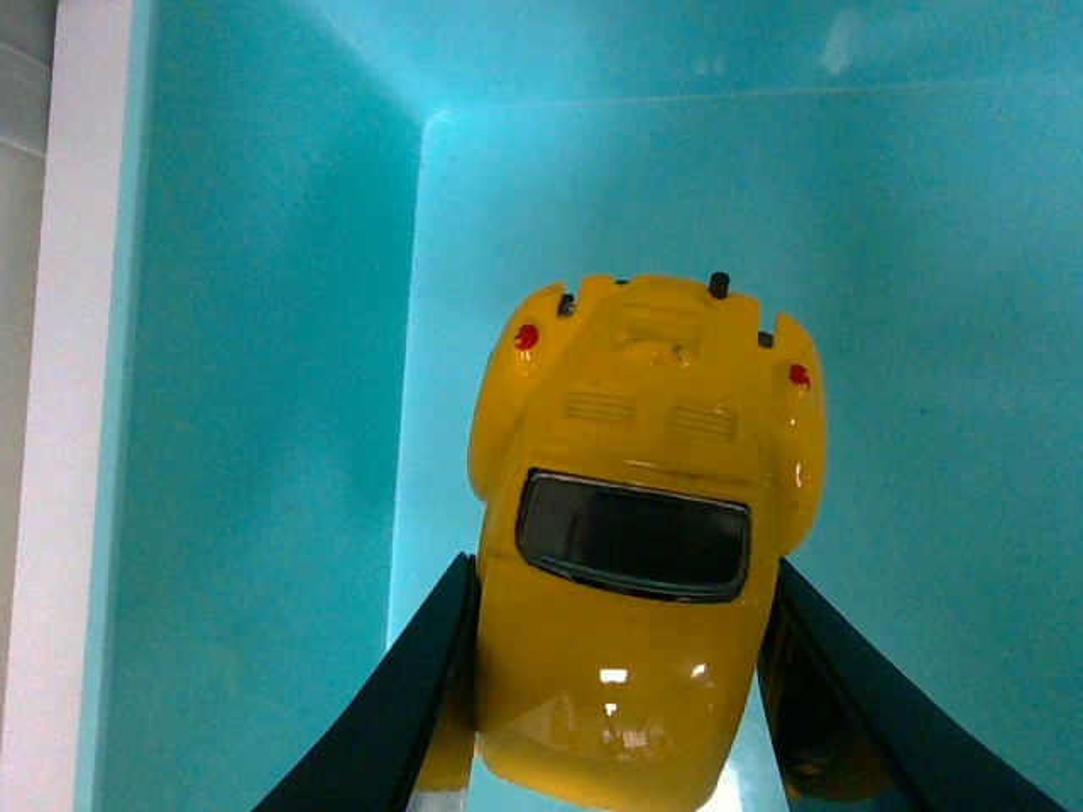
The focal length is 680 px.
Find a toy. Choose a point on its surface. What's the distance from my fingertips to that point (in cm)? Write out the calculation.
Where the fingertips would meet: at (600, 558), depth ≈ 10.2 cm
Toy: at (648, 435), depth ≈ 7.8 cm
Forward = object depth − fingertip depth = 7.8 − 10.2 = -2.4 cm
Right of the fingertips ≈ 0.4 cm
Down from the fingertips ≈ -1.9 cm
Straight-line distance = √(forward² + right² + down²) = √((-2.4)² + 0.4² + (-1.9)²) = 3.1 cm
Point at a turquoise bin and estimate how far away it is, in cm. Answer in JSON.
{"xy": [369, 173], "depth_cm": 18.3}
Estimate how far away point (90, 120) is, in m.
0.262
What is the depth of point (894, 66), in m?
0.177
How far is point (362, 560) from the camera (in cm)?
19.3
